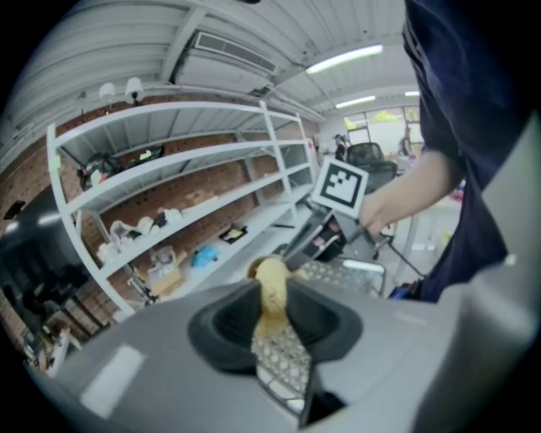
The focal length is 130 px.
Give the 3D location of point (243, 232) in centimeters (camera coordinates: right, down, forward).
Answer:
(-27.1, 15.9, 118.2)

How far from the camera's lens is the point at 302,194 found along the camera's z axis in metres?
1.99

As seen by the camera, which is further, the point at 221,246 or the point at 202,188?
the point at 202,188

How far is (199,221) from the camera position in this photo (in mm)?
1379

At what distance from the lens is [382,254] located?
3.488 ft

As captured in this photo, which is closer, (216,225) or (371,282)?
(371,282)

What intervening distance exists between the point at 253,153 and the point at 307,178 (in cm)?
114.3

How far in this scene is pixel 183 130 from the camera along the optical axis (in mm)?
1031

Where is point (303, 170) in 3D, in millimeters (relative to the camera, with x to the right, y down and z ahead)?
(620, -882, 2320)

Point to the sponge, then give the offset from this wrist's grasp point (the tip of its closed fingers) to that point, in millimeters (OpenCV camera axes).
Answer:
[273, 289], offset (-6, 9, -12)

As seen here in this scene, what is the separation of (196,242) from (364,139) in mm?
5719

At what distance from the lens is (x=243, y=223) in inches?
58.04

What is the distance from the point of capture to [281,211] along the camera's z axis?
60.98 inches

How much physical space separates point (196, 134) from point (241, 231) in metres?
1.23

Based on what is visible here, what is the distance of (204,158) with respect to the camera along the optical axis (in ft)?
3.43

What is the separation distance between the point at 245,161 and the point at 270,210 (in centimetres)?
83.1

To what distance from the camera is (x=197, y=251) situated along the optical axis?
3.404 ft

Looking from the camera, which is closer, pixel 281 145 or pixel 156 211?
pixel 156 211
